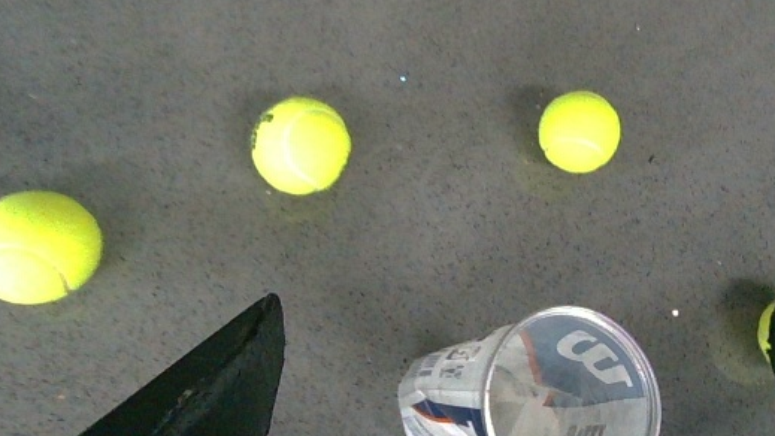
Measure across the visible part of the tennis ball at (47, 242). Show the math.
Actual size ≈ 6.4 cm
Endpoints: (47, 191), (47, 302)
Size in the image = 302 - 191 = 111 px
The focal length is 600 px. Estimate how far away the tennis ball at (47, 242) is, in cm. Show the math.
Depth = focal length * actual size / size in the image = 600 * 6.4 / 111 = 34.6 cm
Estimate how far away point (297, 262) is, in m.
0.418
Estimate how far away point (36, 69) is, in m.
0.417
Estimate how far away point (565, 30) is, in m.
0.572
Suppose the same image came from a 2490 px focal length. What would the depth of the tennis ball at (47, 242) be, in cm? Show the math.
Depth = focal length * actual size / size in the image = 2490 * 6.4 / 111 = 143.6 cm
